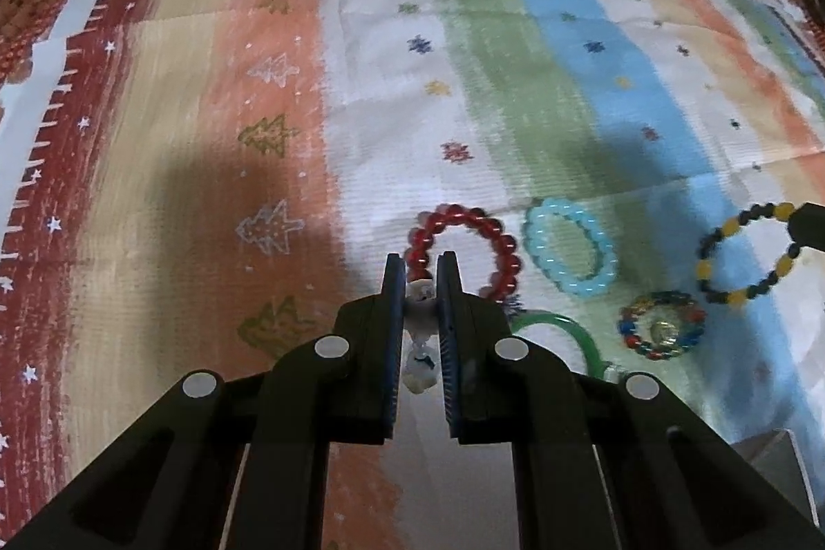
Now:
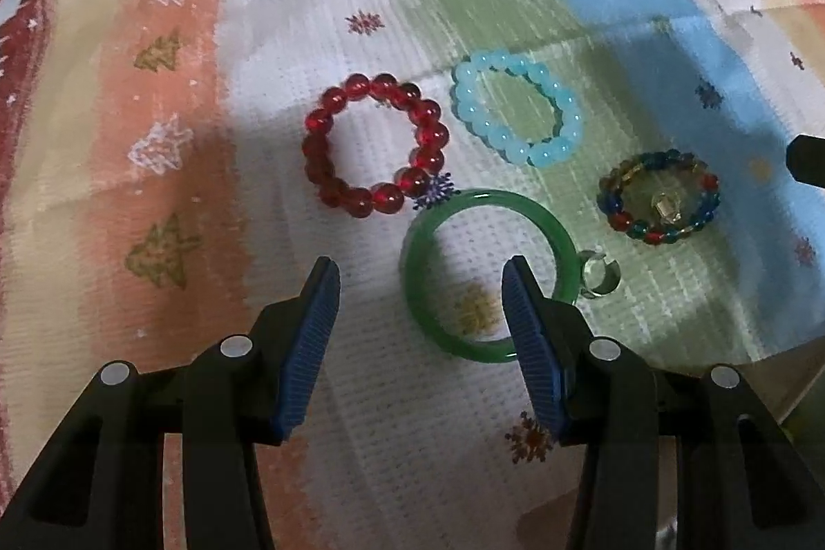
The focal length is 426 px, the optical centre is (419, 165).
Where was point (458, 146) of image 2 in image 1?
[526, 275]
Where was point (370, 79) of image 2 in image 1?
[465, 210]
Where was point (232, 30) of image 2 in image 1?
[339, 131]
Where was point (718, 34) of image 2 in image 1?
[723, 190]
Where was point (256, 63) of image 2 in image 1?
[364, 172]
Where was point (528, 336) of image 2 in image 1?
on the gripper
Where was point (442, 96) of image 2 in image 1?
[516, 231]
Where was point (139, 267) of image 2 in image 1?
[254, 338]
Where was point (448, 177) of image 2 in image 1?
[517, 298]
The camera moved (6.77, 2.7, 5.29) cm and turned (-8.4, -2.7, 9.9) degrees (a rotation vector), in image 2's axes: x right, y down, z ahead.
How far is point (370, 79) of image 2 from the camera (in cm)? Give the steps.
In image 1: (465, 210)
Lens distortion: small
Without the rotation = (465, 210) rotated by (8.4, 2.7, -9.9) degrees = (487, 137)
Parallax in x = 487 − 370 = 117 px
Pixels from centre = 487 − 419 = 68 px
Depth = (focal length × move right − pixels from centre × move ahead) ÷ parallax = (426 × 6.77 − 68 × 5.29) ÷ 117 = (2884.02 − 359.72) ÷ 117 = 2524.3 ÷ 117 = 21.6 cm
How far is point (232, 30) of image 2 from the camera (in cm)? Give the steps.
In image 1: (339, 131)
Lens distortion: too large to triangulate
Estimated depth ≈ 24.0 cm
